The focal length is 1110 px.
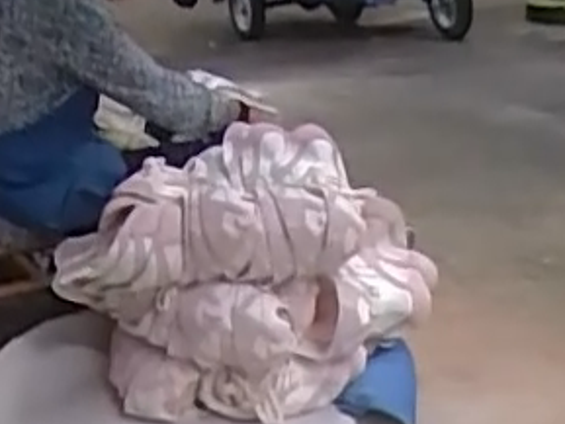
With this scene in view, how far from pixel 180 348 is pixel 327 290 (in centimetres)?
24.3

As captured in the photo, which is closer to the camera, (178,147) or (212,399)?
(212,399)

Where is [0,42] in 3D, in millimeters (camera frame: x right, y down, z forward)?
(-471, -285, 1843)

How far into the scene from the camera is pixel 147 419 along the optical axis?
170.4 cm

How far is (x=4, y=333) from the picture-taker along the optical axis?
6.634 feet

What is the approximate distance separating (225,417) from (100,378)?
28.4cm

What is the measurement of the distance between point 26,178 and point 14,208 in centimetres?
6.6

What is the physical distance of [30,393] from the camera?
5.947ft

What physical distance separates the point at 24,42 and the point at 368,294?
0.714 metres

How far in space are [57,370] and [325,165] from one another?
0.575 meters

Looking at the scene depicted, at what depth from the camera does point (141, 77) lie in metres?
1.841

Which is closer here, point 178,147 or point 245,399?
point 245,399

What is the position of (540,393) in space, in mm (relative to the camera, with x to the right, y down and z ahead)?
(402, 283, 1742)

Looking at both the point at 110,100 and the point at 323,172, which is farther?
the point at 110,100

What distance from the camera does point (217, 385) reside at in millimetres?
1681

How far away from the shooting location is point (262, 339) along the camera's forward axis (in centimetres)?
159.0

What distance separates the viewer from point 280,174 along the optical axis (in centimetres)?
171.3

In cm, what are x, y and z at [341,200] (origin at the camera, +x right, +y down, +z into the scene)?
(8.8, -1.8, 167.8)

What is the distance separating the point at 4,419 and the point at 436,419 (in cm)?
67.7

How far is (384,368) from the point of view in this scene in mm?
1685

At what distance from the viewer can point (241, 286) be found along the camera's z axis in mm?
1601
